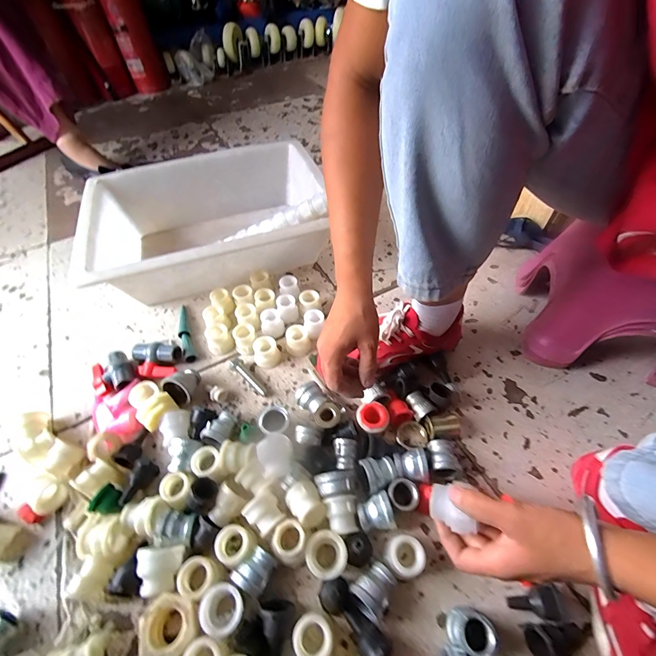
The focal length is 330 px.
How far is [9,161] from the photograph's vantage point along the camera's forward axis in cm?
99.0

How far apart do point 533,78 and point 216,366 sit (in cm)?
51.1

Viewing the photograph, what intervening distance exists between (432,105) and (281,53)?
65.00 inches

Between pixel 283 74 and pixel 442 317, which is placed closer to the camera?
pixel 442 317

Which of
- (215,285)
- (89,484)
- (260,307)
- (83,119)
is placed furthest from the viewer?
(83,119)

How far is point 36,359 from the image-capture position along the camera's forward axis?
1.885 ft

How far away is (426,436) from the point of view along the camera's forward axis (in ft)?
1.496

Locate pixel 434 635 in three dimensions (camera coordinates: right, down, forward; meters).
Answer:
(0.110, 0.317, 0.344)

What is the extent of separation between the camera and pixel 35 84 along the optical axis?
0.680m

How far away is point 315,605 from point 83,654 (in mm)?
228

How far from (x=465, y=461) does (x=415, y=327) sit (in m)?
0.192

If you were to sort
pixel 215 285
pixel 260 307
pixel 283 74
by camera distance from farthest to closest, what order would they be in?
pixel 283 74
pixel 215 285
pixel 260 307

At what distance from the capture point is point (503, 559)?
0.864 feet

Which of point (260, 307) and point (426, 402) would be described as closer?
point (426, 402)

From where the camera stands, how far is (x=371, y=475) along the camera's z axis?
0.412 meters

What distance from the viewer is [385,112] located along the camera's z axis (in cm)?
26.4

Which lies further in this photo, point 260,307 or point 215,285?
point 215,285

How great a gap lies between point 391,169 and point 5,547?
1.984 ft

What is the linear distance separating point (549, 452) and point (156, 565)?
0.501m

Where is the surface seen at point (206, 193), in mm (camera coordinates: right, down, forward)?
(-274, -303, 753)

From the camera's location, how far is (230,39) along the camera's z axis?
1340mm

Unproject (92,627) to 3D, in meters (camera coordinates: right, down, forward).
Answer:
(-0.239, 0.305, 0.339)

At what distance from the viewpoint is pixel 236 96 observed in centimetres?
128.1
